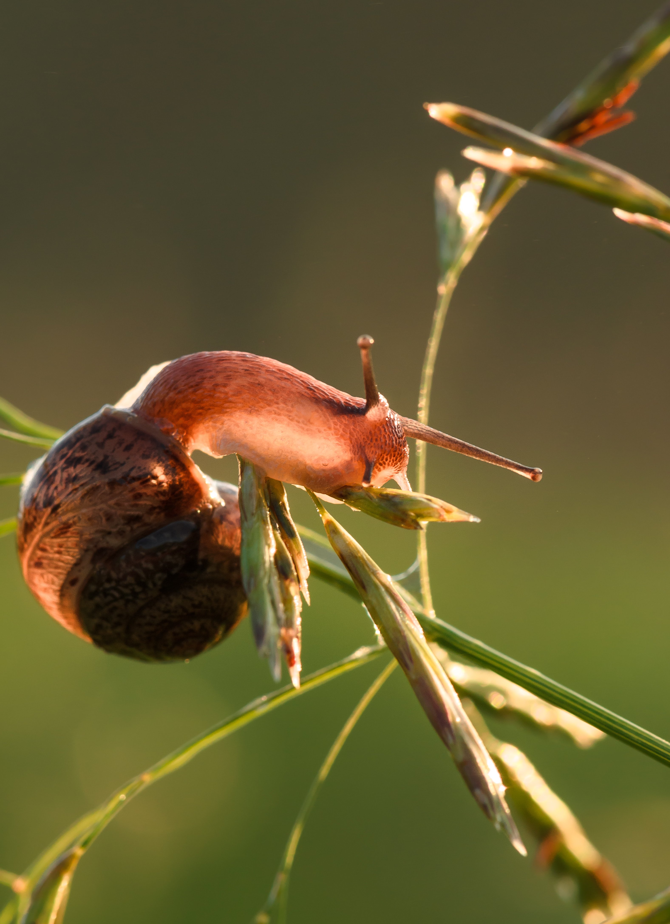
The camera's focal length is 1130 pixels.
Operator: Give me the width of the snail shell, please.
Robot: 0.6 inches
